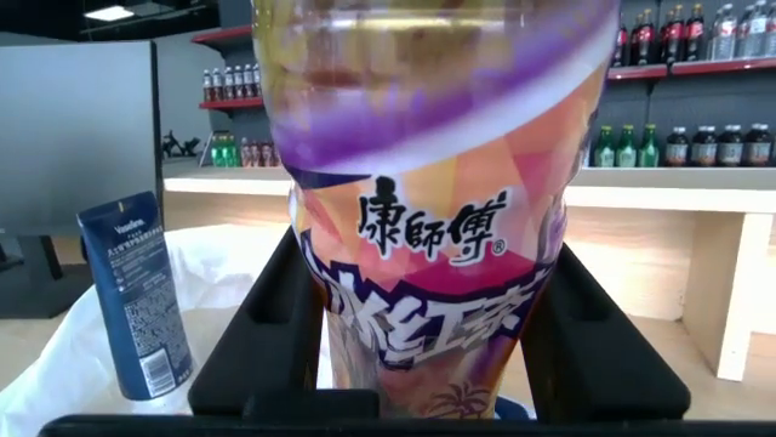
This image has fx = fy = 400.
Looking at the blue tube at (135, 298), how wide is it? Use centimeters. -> 6.4 centimeters
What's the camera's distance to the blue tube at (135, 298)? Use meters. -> 0.322 meters
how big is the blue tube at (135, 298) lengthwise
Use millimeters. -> 175 millimeters
